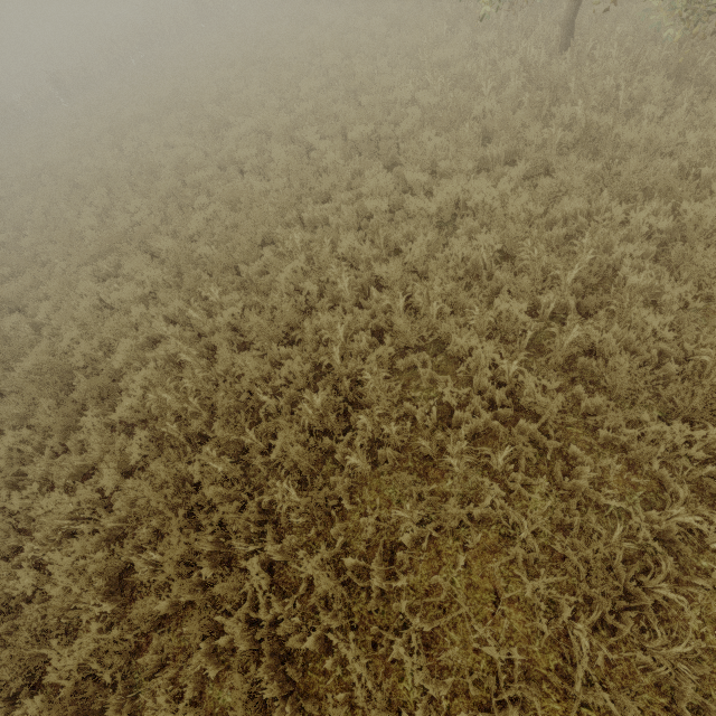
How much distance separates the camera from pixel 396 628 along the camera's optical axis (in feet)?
11.9

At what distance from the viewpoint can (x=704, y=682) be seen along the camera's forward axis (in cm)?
287

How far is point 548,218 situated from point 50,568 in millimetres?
8465

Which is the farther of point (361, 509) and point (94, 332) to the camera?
point (94, 332)

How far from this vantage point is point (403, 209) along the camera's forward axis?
734 cm

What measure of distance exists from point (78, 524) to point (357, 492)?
4.26 m

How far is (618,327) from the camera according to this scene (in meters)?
4.27

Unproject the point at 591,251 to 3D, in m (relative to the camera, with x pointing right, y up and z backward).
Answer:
(3.08, 1.41, -4.73)

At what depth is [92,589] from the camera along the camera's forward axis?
437 cm

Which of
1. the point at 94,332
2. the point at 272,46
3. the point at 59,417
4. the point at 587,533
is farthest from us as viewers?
the point at 272,46

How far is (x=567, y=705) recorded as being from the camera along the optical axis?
3.01 metres

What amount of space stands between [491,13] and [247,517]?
1381cm

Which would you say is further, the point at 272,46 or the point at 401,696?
the point at 272,46

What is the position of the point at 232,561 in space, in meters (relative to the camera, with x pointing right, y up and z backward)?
(-1.57, -2.53, -4.46)

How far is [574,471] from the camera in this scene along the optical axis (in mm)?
3855

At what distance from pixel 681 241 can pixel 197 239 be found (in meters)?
9.30

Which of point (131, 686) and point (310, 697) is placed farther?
point (131, 686)

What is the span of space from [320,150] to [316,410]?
786cm

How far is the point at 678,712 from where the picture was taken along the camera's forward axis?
9.29 ft

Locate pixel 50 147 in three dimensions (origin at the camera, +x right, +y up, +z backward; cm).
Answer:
(-1531, 1051, -1784)

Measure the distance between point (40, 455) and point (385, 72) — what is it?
43.1 feet

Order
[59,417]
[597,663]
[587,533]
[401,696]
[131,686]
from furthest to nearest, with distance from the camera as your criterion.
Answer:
1. [59,417]
2. [131,686]
3. [587,533]
4. [401,696]
5. [597,663]

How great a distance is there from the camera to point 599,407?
4.08 meters
